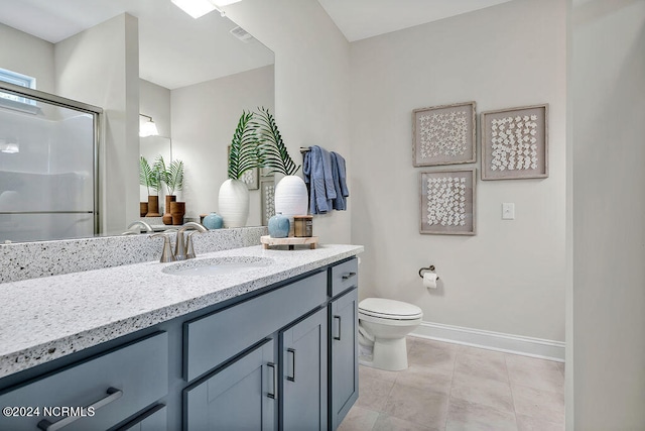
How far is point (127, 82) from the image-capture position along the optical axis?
115 centimetres

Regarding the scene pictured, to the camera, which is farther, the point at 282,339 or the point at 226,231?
the point at 226,231

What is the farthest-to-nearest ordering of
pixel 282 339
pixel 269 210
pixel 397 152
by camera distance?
1. pixel 397 152
2. pixel 269 210
3. pixel 282 339

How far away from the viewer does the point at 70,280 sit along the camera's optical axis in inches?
33.9

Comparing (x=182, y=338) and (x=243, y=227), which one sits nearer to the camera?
(x=182, y=338)

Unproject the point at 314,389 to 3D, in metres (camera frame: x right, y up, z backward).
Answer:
(-0.03, -0.67, -1.22)

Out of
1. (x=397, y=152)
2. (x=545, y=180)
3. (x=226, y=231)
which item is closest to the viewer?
(x=226, y=231)

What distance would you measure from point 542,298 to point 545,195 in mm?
744

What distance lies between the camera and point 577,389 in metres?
1.11

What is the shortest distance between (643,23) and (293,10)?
5.89 feet

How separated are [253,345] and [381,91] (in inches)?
98.9

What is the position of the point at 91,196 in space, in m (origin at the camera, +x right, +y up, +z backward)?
(-0.75, 0.06, -1.04)

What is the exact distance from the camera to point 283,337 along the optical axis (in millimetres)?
1007

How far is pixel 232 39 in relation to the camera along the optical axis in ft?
5.37

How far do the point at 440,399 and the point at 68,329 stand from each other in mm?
1899

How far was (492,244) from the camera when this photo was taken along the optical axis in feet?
7.97

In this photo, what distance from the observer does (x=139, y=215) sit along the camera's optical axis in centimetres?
120

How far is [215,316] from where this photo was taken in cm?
76

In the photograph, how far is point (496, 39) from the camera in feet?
7.88

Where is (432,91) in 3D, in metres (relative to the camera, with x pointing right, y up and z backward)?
(0.91, 1.02, -2.60)

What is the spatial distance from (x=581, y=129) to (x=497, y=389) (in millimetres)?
1571

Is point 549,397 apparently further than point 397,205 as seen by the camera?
No

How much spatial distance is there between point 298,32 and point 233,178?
3.94ft
